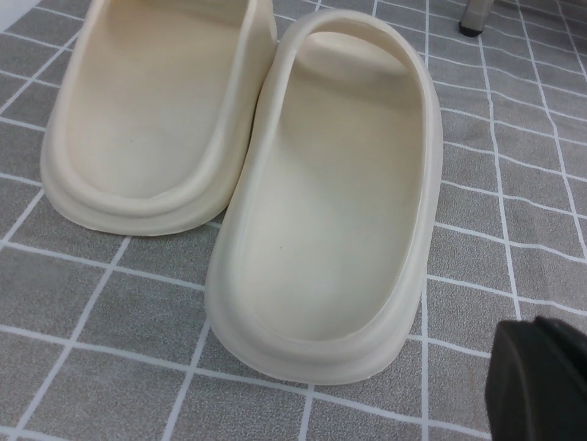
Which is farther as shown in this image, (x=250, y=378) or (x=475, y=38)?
(x=475, y=38)

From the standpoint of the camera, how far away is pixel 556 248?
30.3 cm

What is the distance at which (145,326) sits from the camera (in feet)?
0.742

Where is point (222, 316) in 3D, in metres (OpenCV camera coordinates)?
(-0.027, 0.037, 0.212)

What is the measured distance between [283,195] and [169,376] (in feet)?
0.321

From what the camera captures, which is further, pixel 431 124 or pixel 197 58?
pixel 197 58

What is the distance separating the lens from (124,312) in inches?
9.03

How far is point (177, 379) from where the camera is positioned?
0.696 ft

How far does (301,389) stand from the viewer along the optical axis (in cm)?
21.7

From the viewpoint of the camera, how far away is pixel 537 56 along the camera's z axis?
477 mm

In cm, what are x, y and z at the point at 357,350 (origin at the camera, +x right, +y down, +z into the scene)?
(2.3, 4.8, 20.0)

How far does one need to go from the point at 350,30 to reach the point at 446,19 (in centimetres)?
27.0

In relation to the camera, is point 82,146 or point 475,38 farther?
point 475,38

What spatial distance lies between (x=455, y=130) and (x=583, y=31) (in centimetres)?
27.0

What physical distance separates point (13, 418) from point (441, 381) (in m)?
0.163

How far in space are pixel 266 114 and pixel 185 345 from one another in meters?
0.111

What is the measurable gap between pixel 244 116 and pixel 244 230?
0.076 meters

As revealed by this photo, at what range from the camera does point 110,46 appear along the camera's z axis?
0.318 meters

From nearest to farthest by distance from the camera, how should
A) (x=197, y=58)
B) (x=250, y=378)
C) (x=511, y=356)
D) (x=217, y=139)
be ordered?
(x=511, y=356) → (x=250, y=378) → (x=217, y=139) → (x=197, y=58)

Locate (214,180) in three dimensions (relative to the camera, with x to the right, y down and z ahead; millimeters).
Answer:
(-36, -18, 257)

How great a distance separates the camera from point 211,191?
25.6 cm

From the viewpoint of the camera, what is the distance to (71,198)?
0.245 m

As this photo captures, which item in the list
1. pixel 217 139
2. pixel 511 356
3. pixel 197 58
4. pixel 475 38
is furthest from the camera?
pixel 475 38
